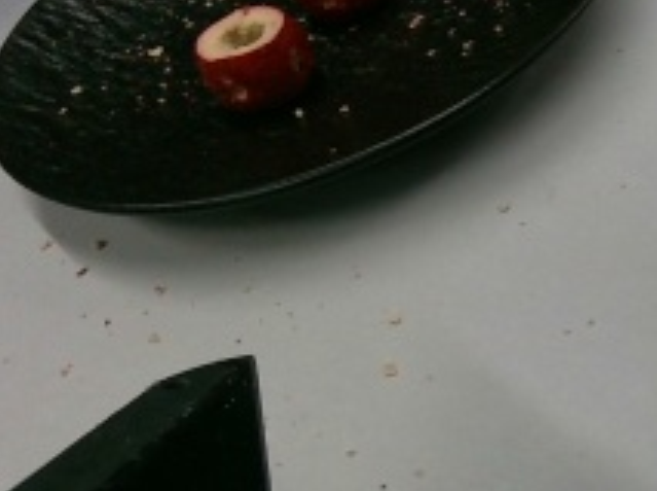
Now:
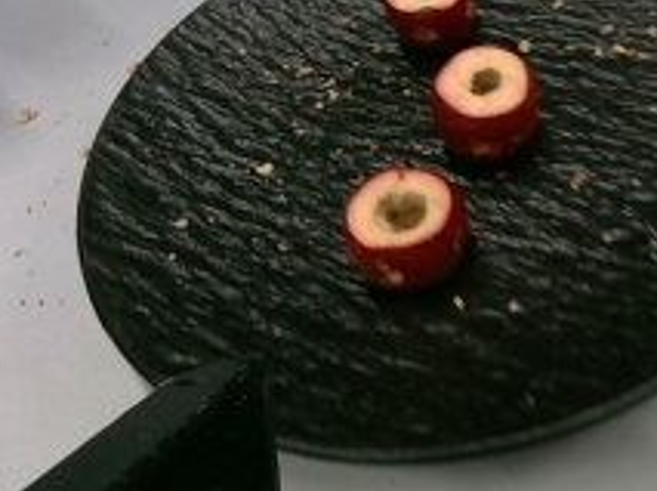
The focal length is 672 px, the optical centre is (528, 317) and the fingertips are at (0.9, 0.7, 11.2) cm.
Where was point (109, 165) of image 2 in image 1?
[18, 53]
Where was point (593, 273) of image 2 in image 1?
[413, 77]
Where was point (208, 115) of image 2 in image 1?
[111, 19]
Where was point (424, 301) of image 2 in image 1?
[270, 116]
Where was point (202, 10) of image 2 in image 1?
out of view
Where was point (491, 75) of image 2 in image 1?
out of view
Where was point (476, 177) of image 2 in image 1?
[333, 34]
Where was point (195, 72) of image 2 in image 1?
out of view
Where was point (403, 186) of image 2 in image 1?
[247, 19]
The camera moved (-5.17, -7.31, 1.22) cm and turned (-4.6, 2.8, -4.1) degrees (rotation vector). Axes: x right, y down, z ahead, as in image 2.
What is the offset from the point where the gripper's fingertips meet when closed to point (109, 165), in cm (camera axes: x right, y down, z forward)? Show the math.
Same point in image 1: (18, 53)
Lens distortion: small
Corrected for the turn = (18, 53) rotated by (4.6, -2.8, 4.1) degrees = (-33, -64)
Disparity in y = -64 - 165 = -229 px
Pixels from centre = -64 - 317 = -381 px
Depth = (focal length · move down - pixels from centre · move ahead) / disparity = (672 · (-7.31) - (-381) · 1.22) / (-229) = (-4912.32 - (-464.82)) / (-229) = -4447.5 / (-229) = 19.4 cm
Right of the camera = (x - centre x) · depth / focal length = (109 - 528) · 19.4 / 672 = -12.1 cm
Down from the camera = (y - centre y) · depth / focal length = (165 - 317) · 19.4 / 672 = -4.4 cm
From the fingertips = (right, down, depth) - fingertips = (-12.1, -4.4, 19.4) - (0.9, 0.7, 11.2) = (-13.0, -5.1, 8.2) cm
Would the fingertips close on that exact spot? no
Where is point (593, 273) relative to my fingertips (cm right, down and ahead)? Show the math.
Same point in image 1: (413, 77)
Lens distortion: small
Corrected for the turn = (413, 77) rotated by (4.6, -2.8, 4.1) degrees = (395, 2)
Disparity in y = 2 - 273 = -271 px
Pixels from centre = 2 - 317 = -315 px
Depth = (focal length · move down - pixels from centre · move ahead) / disparity = (672 · (-7.31) - (-315) · 1.22) / (-271) = (-4912.32 - (-384.3)) / (-271) = -4528.02 / (-271) = 16.7 cm
Right of the camera = (x - centre x) · depth / focal length = (593 - 528) · 16.7 / 672 = 1.6 cm
Down from the camera = (y - centre y) · depth / focal length = (273 - 317) · 16.7 / 672 = -1.1 cm
From the fingertips = (right, down, depth) - fingertips = (1.6, -1.1, 16.7) - (0.9, 0.7, 11.2) = (0.7, -1.8, 5.5) cm
Would the fingertips close on that exact spot? no
